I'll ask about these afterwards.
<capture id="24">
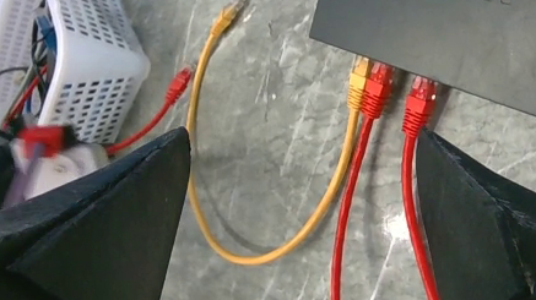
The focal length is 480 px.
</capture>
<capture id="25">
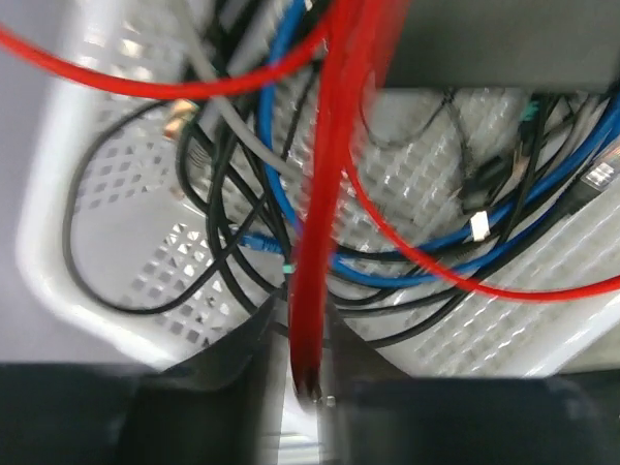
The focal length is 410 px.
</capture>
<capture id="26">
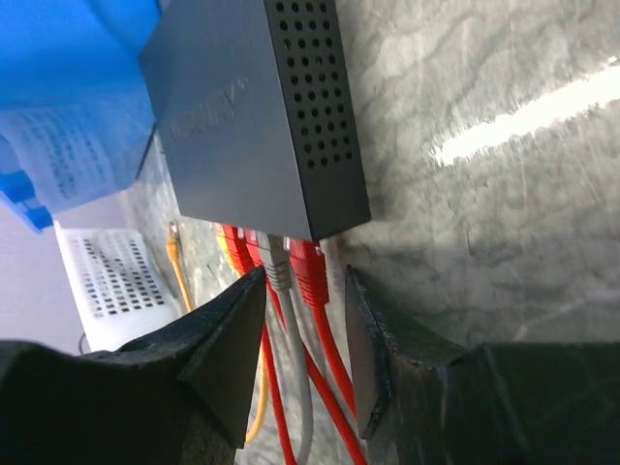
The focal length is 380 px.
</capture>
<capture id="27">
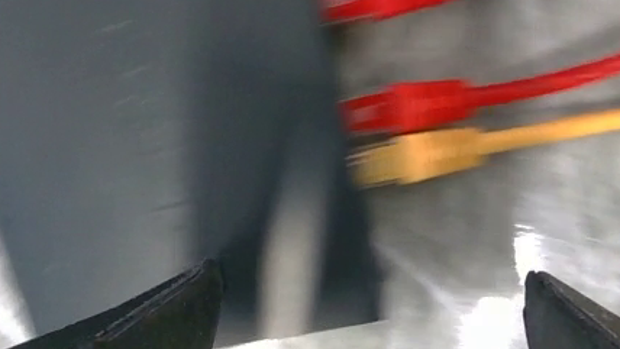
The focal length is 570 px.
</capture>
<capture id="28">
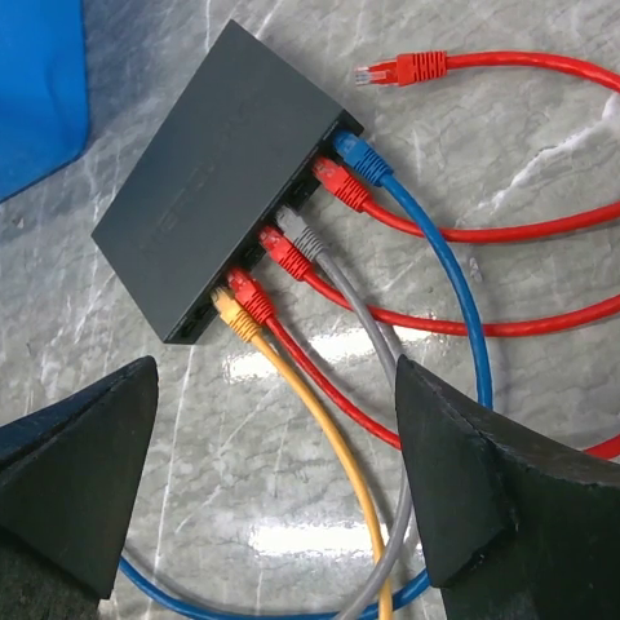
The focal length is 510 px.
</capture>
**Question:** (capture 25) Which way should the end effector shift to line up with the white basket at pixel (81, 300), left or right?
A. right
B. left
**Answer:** B

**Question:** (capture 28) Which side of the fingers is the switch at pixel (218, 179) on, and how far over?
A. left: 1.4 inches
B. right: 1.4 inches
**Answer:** A

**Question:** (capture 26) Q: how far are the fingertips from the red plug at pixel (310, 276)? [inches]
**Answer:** 0.1 inches

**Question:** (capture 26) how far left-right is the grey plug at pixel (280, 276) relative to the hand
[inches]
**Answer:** left: 0.5 inches

